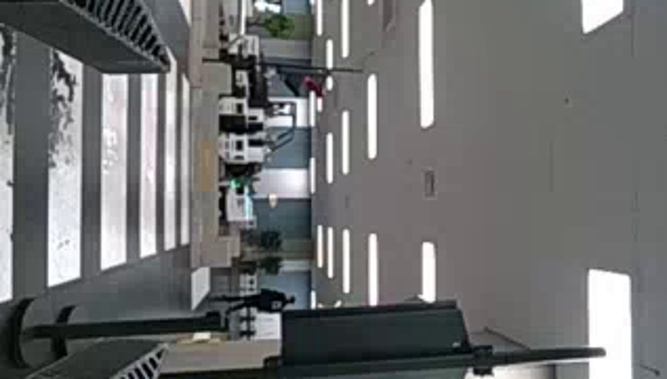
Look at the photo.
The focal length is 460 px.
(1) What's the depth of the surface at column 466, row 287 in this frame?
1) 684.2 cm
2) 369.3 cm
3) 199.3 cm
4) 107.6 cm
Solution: 2
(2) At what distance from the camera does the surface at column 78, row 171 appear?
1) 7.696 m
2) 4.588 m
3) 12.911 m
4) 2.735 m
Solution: 4
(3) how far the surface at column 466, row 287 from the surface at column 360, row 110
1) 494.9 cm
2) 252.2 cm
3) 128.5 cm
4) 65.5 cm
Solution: 1
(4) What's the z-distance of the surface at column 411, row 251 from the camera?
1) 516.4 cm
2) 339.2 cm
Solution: 1
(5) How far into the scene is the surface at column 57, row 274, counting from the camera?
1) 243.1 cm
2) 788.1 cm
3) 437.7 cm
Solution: 1
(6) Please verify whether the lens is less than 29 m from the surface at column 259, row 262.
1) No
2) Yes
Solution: 2
